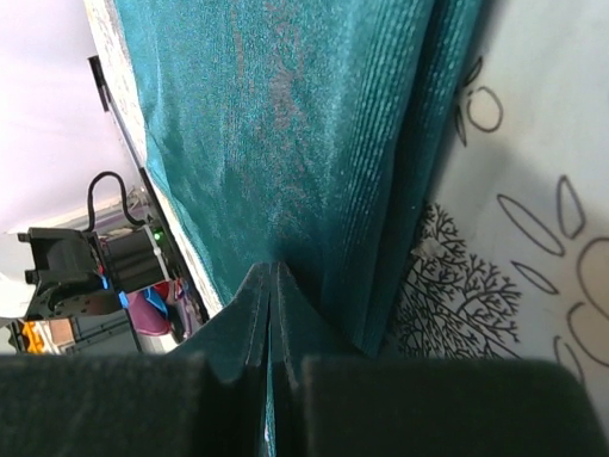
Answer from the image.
farthest of the surface at column 268, row 271 and the surface at column 1, row 37: the surface at column 1, row 37
the surface at column 212, row 235 farther than the surface at column 180, row 4 by: 84 mm
the surface at column 213, row 155 distance to camera: 179 mm
the surface at column 371, row 12 range from camera: 64 mm
depth to the surface at column 92, row 107: 670 mm
distance from the surface at column 268, row 271 to the surface at column 371, row 12: 84 mm
spatial distance the surface at column 213, row 155 to the surface at column 92, row 107: 585 mm
